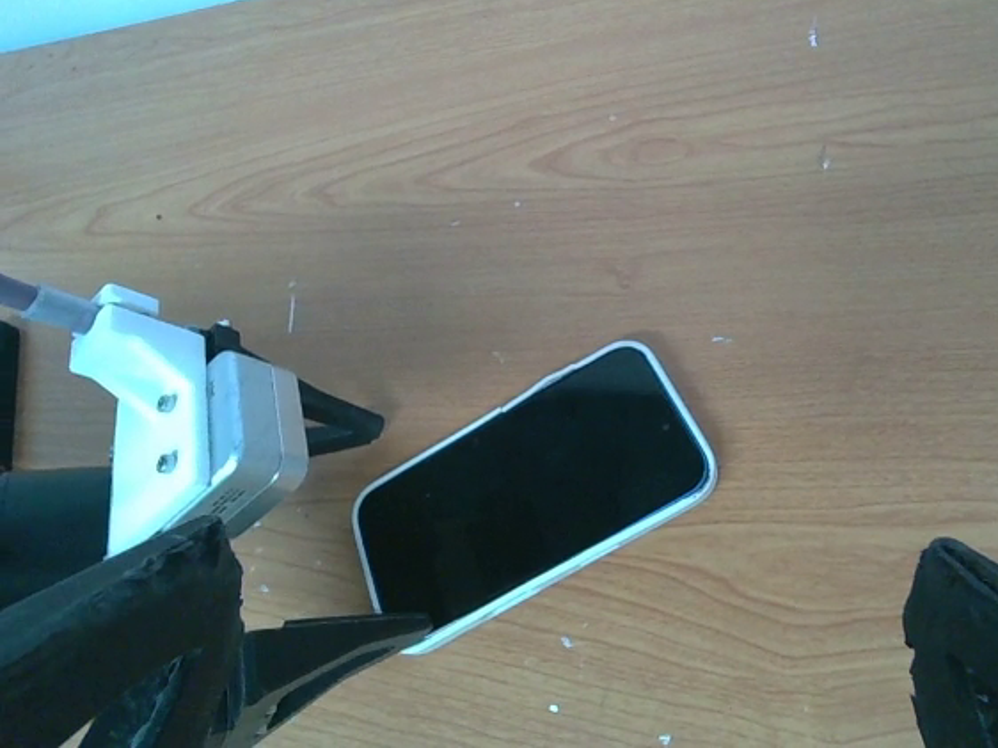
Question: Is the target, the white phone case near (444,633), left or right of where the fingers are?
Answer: Left.

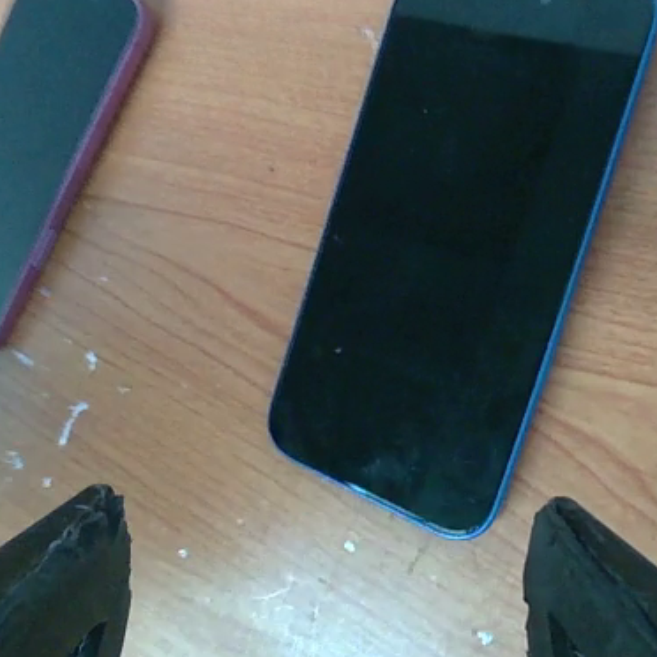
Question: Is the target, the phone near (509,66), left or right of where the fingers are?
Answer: Right.

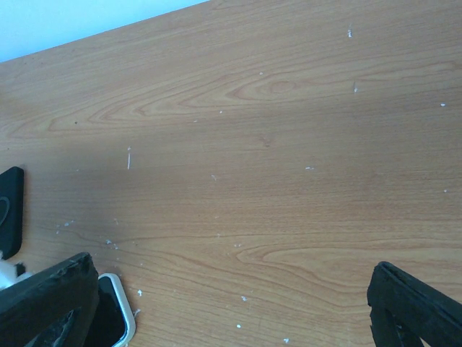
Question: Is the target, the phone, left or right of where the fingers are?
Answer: Left.

